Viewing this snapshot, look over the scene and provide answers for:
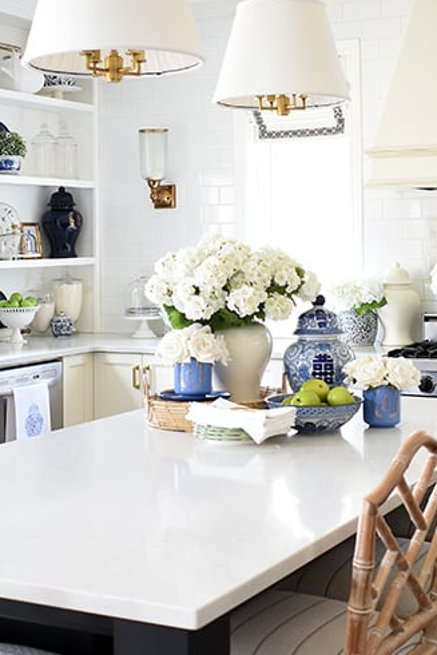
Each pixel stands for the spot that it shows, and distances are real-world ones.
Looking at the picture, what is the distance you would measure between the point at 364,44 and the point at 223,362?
10.3 feet

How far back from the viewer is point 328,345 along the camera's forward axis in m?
3.20

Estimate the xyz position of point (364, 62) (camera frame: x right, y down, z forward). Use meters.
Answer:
(0.72, -1.32, 5.80)

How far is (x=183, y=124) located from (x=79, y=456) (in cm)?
379

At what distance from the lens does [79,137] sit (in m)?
6.58

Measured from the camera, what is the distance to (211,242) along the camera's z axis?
10.1 feet

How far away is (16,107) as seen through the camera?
623 cm

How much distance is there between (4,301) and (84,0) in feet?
12.6

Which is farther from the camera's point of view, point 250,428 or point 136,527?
point 250,428

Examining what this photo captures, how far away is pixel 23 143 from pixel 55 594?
14.8 feet

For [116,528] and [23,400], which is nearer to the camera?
[116,528]

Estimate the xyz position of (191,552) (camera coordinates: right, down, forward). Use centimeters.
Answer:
(-4, 37, 190)

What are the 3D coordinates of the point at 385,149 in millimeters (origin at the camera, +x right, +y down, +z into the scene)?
(754, -805, 5266)

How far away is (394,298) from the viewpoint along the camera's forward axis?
5615mm

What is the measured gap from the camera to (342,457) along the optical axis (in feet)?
9.06

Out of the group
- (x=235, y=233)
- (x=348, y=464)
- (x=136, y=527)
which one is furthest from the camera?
(x=235, y=233)

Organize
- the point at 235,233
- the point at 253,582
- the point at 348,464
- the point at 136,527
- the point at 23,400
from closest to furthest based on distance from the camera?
the point at 253,582 < the point at 136,527 < the point at 348,464 < the point at 23,400 < the point at 235,233

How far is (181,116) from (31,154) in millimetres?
834

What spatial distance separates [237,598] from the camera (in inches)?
67.2

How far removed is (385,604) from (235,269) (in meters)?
1.23

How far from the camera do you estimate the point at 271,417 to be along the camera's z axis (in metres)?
2.91

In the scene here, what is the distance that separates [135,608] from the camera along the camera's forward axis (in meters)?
1.64

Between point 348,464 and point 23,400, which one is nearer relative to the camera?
point 348,464
